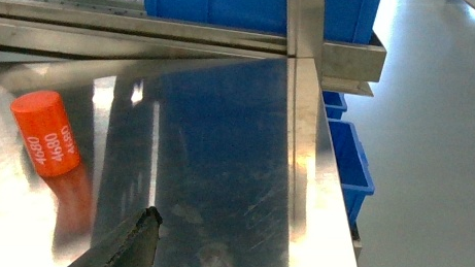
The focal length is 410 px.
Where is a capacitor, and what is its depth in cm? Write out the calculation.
Location: (45, 133)
Edges: (31, 92), (63, 175)
Size in the image = √((63 − 31)² + (175 − 92)²) = 89 px
Physical size ≈ 9.5 cm
Depth = focal length × physical size ÷ size in the image = 410 × 9.5 ÷ 89 = 43.8 cm
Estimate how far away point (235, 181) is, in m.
0.45
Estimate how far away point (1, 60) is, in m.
0.79
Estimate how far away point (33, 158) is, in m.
0.44
